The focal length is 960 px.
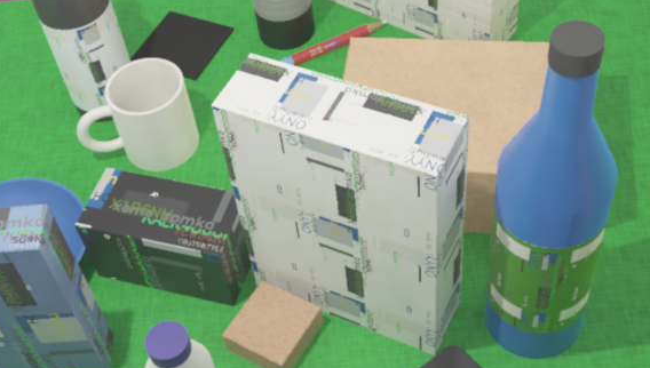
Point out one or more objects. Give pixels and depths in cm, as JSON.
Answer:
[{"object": "box", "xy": [166, 236], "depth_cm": 77.0}, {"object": "marker", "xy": [331, 44], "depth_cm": 99.2}, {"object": "bottle", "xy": [76, 18], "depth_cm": 86.1}]

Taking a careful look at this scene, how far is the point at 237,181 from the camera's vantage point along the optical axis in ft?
2.324

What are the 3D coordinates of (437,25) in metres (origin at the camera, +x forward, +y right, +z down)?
(0.975, 0.112, -0.158)

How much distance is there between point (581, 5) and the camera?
1011 mm

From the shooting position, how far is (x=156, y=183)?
2.645 feet

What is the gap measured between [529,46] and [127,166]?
0.389 m

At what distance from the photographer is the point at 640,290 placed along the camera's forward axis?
0.792 meters

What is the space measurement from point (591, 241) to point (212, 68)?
484mm

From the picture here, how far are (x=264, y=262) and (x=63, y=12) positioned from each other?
0.963 feet

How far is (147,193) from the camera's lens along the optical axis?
0.800m

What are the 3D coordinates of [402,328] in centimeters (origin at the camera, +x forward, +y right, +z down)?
(76.0, 6.1, 11.4)

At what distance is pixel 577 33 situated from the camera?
1.816ft

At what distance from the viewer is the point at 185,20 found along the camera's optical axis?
1.047 metres

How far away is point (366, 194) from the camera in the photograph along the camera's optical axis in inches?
25.39
